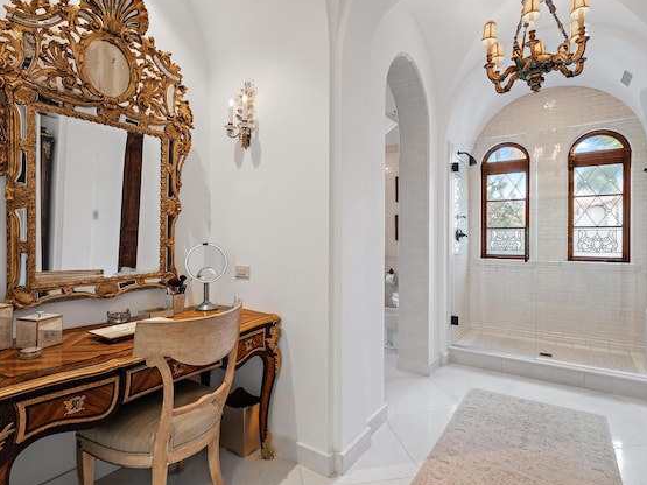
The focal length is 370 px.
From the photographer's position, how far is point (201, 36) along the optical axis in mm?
2472

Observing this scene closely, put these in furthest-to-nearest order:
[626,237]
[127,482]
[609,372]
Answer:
[626,237] > [609,372] > [127,482]

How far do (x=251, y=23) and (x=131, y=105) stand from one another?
0.85 m

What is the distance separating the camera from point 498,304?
14.6ft

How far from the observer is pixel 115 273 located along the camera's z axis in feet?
6.77

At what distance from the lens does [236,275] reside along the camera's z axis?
240 cm

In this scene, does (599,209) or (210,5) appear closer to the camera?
(210,5)

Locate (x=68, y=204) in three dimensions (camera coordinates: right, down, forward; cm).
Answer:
(-125, -19, 185)

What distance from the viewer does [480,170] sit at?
4.60 meters

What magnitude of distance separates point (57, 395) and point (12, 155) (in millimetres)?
1064

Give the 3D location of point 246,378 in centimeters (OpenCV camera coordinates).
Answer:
(-49, 87, 240)

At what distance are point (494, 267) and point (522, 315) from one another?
637 millimetres

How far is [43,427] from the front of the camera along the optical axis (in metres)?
1.26

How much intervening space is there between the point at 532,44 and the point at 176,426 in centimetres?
282

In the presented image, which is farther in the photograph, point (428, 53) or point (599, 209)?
point (599, 209)

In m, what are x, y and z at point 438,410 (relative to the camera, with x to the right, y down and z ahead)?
(0.86, 1.25, 2.74)

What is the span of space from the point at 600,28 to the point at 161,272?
12.5ft

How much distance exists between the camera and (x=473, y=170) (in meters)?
4.58

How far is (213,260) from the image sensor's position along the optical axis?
2.54 metres

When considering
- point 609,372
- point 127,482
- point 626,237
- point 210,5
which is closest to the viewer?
point 127,482

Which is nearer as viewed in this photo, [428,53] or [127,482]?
[127,482]

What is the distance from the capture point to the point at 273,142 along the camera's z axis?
2.21m

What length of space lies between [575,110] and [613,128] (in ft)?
1.45
